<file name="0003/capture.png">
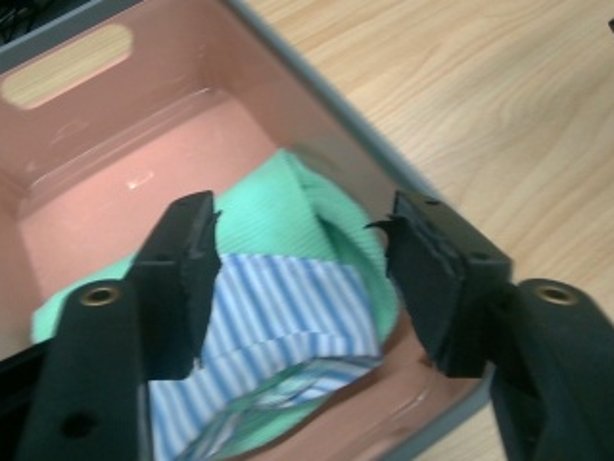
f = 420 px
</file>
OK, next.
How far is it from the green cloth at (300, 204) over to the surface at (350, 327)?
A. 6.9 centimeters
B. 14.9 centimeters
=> A
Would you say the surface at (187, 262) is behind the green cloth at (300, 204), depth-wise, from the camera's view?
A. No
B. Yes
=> A
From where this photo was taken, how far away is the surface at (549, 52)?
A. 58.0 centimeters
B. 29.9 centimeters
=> B
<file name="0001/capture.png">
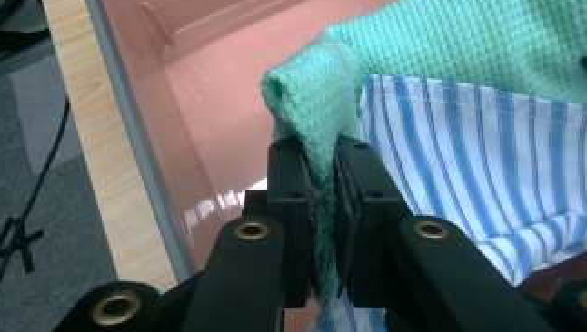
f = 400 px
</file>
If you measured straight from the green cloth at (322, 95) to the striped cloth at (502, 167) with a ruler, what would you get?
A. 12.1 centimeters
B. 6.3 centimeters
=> B
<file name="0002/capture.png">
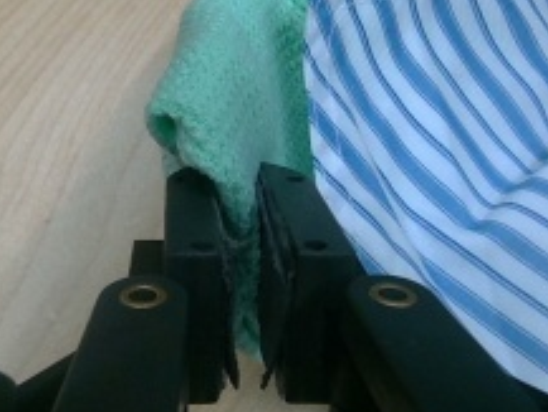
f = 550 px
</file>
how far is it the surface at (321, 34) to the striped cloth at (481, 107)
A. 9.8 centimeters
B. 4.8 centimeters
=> B
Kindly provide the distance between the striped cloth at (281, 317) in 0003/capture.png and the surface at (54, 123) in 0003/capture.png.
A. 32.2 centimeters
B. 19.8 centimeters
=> B
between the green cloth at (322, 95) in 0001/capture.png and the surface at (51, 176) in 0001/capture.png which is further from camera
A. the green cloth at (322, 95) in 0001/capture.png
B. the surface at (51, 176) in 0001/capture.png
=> B
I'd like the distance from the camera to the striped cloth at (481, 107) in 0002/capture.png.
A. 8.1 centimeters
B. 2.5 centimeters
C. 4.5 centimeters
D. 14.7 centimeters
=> D
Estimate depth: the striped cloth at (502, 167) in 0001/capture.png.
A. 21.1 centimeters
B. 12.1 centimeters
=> B
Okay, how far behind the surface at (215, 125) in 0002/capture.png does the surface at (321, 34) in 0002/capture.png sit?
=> 3.1 centimeters
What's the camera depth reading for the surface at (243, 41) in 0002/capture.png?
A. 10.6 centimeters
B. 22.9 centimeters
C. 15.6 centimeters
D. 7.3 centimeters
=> A
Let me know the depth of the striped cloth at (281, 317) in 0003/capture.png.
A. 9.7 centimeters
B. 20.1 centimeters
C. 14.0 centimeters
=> B
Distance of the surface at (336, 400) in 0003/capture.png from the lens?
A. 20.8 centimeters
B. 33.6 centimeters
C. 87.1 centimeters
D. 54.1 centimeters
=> A
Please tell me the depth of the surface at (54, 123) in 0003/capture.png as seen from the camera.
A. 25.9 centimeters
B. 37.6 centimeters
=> A
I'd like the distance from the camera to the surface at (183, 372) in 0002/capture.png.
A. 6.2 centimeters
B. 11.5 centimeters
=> A
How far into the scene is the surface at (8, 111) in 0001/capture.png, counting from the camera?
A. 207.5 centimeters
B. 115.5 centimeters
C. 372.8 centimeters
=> B
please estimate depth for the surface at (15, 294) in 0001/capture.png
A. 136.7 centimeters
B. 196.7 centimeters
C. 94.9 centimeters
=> C
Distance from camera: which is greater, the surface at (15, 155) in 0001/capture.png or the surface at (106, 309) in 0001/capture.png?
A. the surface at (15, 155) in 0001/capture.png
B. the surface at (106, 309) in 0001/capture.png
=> A
